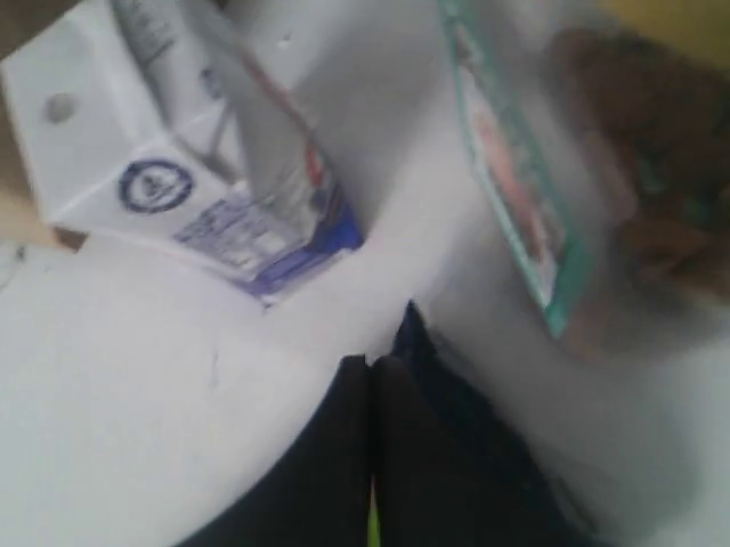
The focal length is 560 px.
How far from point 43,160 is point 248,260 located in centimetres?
5.7

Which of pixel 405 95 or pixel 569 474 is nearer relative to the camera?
pixel 569 474

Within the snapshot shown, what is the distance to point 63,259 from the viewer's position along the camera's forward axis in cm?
23.5

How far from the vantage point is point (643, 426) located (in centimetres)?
15.6

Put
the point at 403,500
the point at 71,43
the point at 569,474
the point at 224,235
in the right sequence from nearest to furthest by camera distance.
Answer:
the point at 403,500
the point at 71,43
the point at 224,235
the point at 569,474

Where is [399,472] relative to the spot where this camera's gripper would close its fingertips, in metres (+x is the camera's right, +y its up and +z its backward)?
(0.003, 0.002, 0.045)

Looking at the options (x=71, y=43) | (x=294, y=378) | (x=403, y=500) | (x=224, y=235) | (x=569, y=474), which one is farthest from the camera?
(x=294, y=378)

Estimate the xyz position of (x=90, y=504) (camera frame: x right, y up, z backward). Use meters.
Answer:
(-0.096, -0.090, -0.200)

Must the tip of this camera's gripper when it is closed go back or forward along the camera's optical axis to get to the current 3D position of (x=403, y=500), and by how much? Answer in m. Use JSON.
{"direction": "back", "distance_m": 0.052}

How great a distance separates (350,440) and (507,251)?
0.364 ft

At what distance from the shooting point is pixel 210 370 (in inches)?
7.88

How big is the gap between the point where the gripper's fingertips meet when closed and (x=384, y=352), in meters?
0.062

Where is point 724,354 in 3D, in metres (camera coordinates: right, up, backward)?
(0.099, -0.029, -0.156)

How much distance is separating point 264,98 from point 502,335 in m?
0.101

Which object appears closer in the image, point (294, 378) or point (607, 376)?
point (607, 376)

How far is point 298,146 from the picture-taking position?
0.459ft

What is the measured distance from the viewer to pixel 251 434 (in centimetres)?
18.7

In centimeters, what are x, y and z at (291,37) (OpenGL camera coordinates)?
(-2.9, 8.5, -22.7)

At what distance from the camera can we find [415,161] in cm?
19.7

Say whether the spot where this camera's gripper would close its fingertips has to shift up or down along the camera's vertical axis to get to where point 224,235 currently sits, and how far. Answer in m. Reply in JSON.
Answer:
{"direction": "up", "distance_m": 0.035}

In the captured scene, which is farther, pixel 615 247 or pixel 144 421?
pixel 144 421

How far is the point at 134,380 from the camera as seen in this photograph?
0.210 meters

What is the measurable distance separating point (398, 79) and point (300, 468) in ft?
0.531

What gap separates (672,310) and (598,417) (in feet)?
0.122

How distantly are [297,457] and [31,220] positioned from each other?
0.520ft

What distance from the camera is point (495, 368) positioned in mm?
171

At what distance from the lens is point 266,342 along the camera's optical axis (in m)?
0.195
